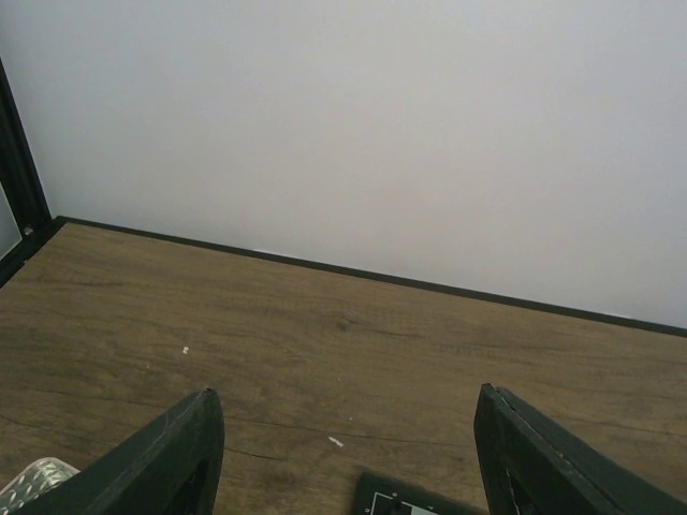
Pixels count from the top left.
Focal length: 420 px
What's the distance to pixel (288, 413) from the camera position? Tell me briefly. In camera coordinates, pixel (288, 413) has a depth of 41.1 cm.
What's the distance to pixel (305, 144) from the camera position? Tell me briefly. In camera coordinates, pixel (305, 144) has a depth of 49.7 cm.
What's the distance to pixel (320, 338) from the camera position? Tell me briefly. In camera coordinates, pixel (320, 338) has a depth of 48.9 cm.
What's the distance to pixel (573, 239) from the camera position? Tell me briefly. In camera coordinates, pixel (573, 239) has a depth of 56.6 cm.
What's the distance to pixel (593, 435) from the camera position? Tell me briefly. In camera coordinates, pixel (593, 435) has a depth of 45.8 cm.
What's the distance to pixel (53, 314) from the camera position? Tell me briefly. In camera coordinates, pixel (53, 314) has a depth of 44.2 cm.
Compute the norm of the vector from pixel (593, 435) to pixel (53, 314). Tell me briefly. In the real scene, pixel (593, 435) and pixel (53, 314) are separated by 59.9 cm, point to point.
